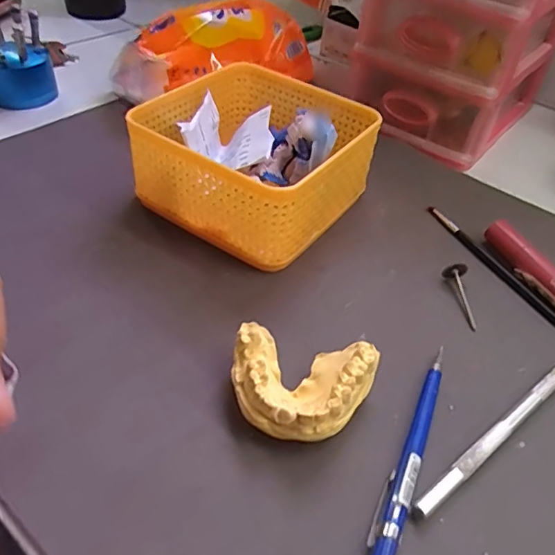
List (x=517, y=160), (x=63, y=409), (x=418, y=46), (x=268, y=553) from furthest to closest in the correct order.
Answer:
(x=517, y=160)
(x=418, y=46)
(x=63, y=409)
(x=268, y=553)

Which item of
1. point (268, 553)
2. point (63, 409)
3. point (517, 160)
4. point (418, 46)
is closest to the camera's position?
point (268, 553)

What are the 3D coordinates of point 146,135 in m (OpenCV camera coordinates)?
(-0.081, -0.088, 0.324)

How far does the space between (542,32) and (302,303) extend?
0.368 meters

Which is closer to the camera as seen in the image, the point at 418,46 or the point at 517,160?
the point at 418,46

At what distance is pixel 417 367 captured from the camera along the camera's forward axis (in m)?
0.283

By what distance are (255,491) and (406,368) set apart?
107mm

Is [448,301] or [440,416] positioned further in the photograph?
[448,301]

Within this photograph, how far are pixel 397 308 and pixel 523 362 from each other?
0.075m

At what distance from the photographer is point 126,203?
368 mm

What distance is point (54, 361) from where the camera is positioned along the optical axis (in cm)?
26.7

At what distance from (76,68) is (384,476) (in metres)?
0.509

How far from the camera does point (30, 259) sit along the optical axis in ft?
1.064

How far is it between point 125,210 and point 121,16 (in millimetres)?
380

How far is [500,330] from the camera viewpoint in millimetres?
307

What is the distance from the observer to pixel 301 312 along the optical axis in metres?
0.304

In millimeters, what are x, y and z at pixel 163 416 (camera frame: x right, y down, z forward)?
(-54, 66, 248)

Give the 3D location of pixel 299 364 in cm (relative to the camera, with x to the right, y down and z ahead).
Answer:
(1.2, 4.5, 27.3)

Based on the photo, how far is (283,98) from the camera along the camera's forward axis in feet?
1.319

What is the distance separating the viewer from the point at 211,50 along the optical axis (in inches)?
17.83

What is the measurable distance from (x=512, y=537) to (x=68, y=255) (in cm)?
28.0

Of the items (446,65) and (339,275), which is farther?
(446,65)

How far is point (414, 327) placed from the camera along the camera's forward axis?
30.5 centimetres
